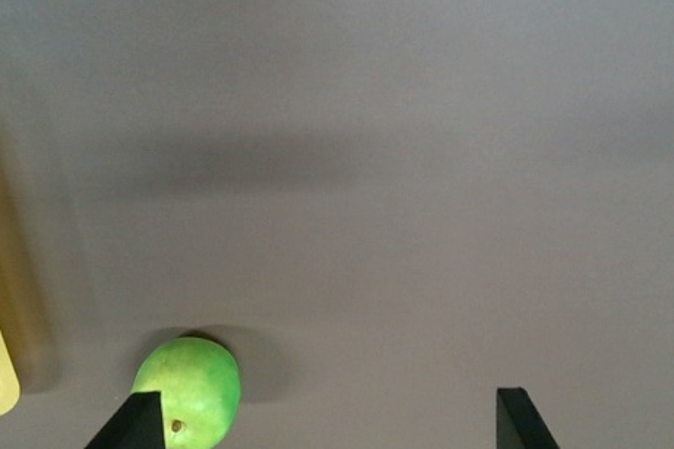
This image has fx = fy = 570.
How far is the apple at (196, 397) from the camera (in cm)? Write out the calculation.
True size ≈ 8.0 cm
Edges: (164, 344), (222, 439)
Size in pixels = √((222 - 164)² + (439 - 344)²) = 111 px
Distance from the camera = focal length × true size / size in pixels = 570 × 8.0 / 111 = 41.1 cm
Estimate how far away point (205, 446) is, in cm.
40.6
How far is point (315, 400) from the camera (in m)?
0.475
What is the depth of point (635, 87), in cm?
36.1
